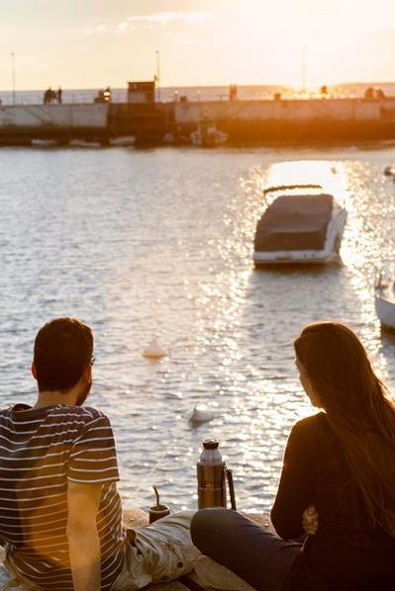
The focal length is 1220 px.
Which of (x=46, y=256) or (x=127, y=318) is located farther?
(x=46, y=256)

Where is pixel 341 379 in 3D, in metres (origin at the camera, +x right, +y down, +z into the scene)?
(0.65, 0.38, 5.56)

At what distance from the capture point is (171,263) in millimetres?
47367

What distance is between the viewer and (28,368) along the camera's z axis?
27.8m

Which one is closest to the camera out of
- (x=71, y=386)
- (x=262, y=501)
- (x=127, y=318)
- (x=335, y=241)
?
(x=71, y=386)

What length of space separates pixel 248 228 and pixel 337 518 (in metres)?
54.0

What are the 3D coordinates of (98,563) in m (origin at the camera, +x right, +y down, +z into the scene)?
(-0.46, 1.24, 5.71)

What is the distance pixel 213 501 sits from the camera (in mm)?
7406

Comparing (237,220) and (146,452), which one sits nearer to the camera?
(146,452)

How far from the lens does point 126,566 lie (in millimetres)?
6245

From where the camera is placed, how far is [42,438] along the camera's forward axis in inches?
221

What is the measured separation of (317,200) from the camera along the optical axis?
154ft

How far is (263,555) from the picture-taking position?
613 centimetres

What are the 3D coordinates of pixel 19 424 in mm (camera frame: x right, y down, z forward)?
(-817, 591, 5646)

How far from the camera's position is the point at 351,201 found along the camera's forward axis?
73.9 metres

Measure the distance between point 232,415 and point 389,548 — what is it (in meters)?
18.2

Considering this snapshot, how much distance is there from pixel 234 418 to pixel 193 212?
44.0 meters

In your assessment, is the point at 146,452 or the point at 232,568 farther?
the point at 146,452

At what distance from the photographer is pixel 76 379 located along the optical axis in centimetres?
560

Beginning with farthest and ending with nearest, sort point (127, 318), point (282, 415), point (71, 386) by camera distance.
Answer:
point (127, 318) → point (282, 415) → point (71, 386)

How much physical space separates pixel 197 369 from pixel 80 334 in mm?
22664

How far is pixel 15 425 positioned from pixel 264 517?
243 centimetres

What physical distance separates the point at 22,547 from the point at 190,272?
127 ft
